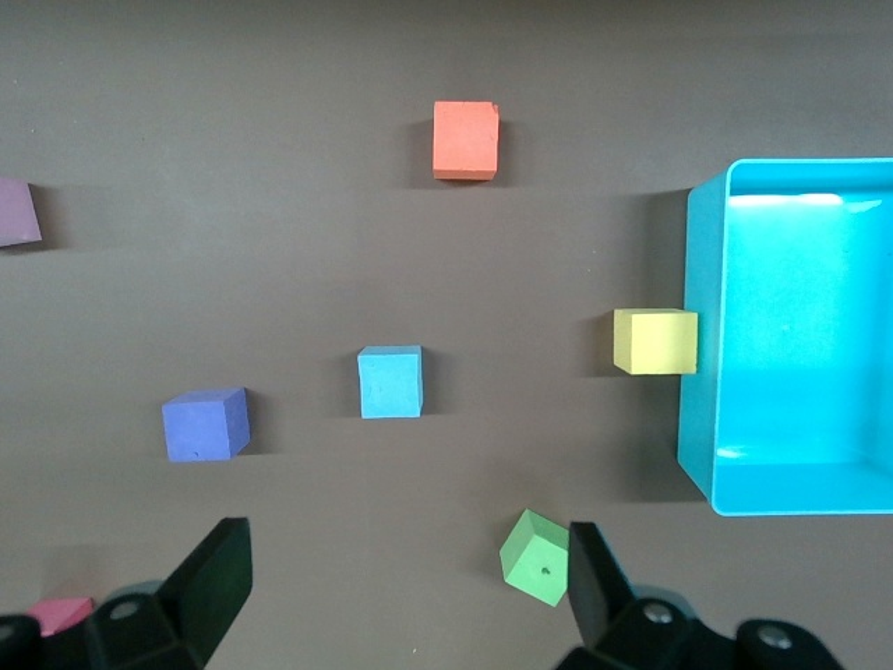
If the camera pans left, does the resting block located at (x=205, y=422) leave the frame earlier or later than whatever is at the centre right now?
Answer: Later.
If a cloth is pulled across the picture starting from the left edge, which gets covered first: the blue block located at (x=392, y=394) or the resting block located at (x=205, y=422)?
Answer: The resting block.
